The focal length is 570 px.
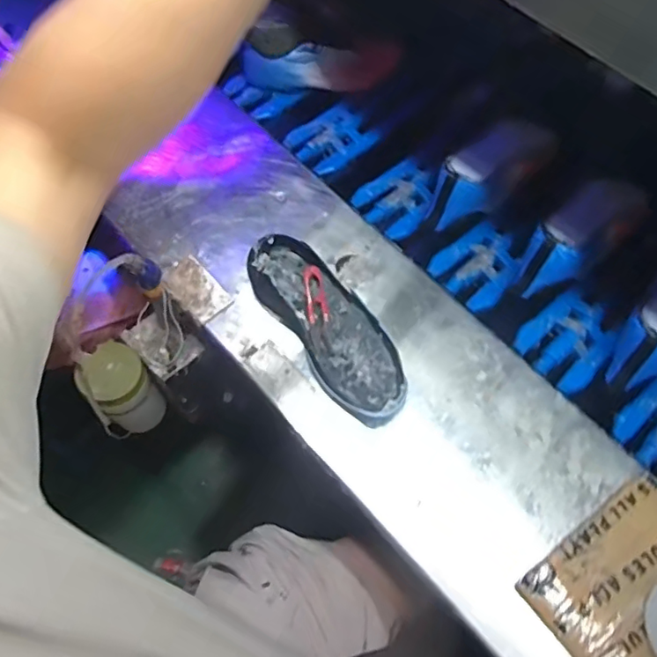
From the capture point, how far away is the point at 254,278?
2.090 feet

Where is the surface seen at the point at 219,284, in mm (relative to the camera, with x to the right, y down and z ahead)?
(-129, -53, 675)

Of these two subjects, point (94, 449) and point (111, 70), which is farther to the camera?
point (94, 449)

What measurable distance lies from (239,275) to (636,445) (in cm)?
48.8

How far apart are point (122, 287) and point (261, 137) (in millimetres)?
312

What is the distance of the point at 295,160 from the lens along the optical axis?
766 mm

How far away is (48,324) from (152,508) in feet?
3.758

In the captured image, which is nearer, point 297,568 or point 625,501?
point 625,501

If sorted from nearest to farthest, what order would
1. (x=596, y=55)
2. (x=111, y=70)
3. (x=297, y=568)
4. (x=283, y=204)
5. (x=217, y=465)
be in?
(x=111, y=70)
(x=297, y=568)
(x=283, y=204)
(x=596, y=55)
(x=217, y=465)

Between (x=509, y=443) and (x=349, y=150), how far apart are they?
462 millimetres

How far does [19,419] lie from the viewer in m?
0.282

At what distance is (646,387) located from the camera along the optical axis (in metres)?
0.654

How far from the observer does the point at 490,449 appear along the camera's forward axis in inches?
23.22

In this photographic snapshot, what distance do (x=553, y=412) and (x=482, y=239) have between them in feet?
0.856

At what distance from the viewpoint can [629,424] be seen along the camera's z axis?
0.642 meters

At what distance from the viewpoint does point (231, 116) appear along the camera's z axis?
31.25 inches

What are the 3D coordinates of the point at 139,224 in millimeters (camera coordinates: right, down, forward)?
(-235, -130, 708)

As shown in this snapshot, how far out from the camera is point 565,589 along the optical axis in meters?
0.525

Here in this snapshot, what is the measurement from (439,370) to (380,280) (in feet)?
0.432

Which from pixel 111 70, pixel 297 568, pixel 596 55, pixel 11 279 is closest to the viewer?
pixel 11 279

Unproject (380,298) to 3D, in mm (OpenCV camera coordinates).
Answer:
(62, -35, 669)

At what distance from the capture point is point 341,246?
69.6 cm

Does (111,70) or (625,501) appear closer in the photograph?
(111,70)
